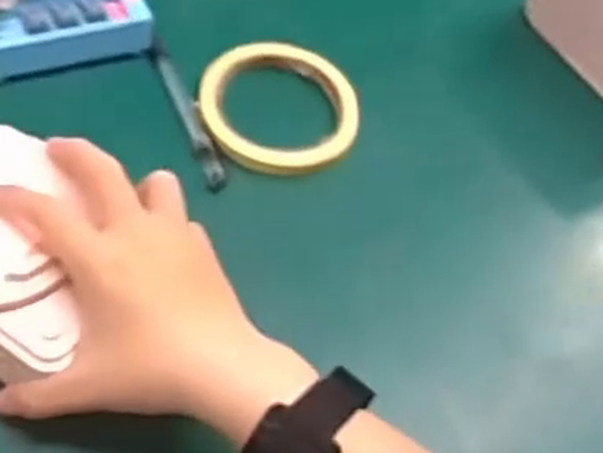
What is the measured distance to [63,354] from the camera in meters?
0.411

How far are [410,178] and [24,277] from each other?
0.883ft

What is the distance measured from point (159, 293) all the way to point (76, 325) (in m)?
0.043

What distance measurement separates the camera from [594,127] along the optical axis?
2.070 feet

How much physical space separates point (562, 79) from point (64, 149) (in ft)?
1.135

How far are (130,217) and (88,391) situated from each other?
8.3cm

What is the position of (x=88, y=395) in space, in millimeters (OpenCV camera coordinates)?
(-93, 74, 401)

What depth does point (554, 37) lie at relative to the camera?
64.8 centimetres

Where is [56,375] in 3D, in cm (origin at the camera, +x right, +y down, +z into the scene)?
(-10.9, 6.6, 40.8)

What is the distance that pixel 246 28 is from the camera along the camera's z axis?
0.634m

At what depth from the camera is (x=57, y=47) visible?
0.549 m

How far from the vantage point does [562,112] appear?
0.630m

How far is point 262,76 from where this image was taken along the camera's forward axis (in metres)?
0.604

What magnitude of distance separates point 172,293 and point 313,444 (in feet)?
0.312

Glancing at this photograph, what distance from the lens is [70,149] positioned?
454 mm

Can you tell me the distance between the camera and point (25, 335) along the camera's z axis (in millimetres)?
412

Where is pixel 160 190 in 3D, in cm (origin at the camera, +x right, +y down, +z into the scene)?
(-6.8, -1.7, 45.1)

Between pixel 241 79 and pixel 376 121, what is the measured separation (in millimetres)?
89
